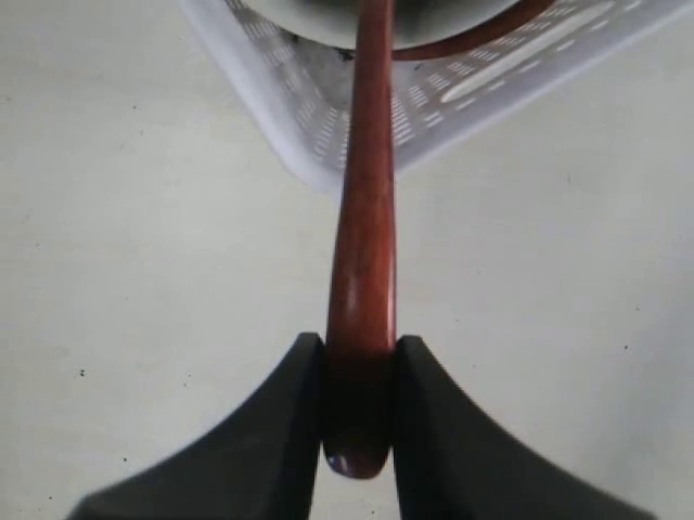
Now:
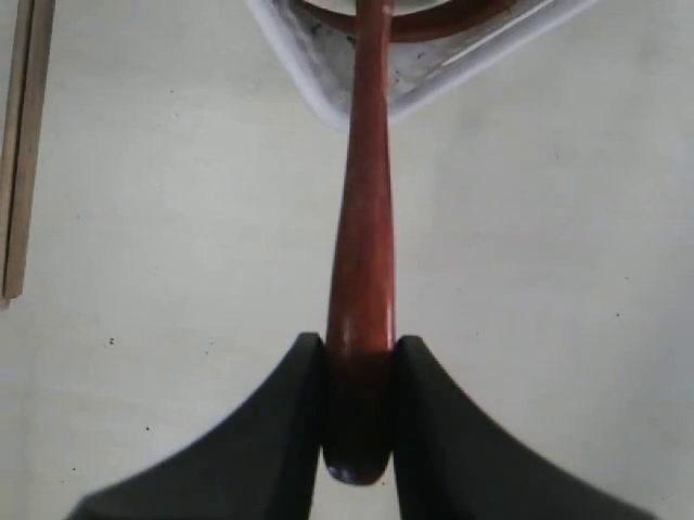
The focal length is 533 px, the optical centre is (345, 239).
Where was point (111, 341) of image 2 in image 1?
[81, 373]
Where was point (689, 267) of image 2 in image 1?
out of view
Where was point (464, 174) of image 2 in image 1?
[464, 199]
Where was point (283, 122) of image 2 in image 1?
[262, 142]
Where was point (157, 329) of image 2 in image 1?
[129, 361]
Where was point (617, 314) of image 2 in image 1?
[625, 345]
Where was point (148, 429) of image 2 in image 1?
[125, 460]
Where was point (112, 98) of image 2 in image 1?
[65, 113]
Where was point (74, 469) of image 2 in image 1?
[49, 497]
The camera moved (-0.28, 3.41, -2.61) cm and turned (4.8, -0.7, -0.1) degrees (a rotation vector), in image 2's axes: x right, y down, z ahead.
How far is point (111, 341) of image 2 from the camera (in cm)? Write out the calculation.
Match in image 1: (81, 373)
Lens distortion: small
With the camera's turn undone = (81, 373) rotated by (-4.8, 0.7, 0.1) degrees = (82, 420)
Shift in y = 420 - 341 = 79 px
Pixels from centre = 420 - 239 = 181 px
Depth = (focal length * move down - pixels from centre * move ahead) / shift = (533 * 3.41 - 181 * (-2.61)) / 79 = (1817.53 - (-472.41)) / 79 = 2289.94 / 79 = 29.0 cm
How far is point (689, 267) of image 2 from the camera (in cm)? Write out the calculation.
Match in image 1: out of view, so can't triangulate
Depth by eye ~ 27.2 cm
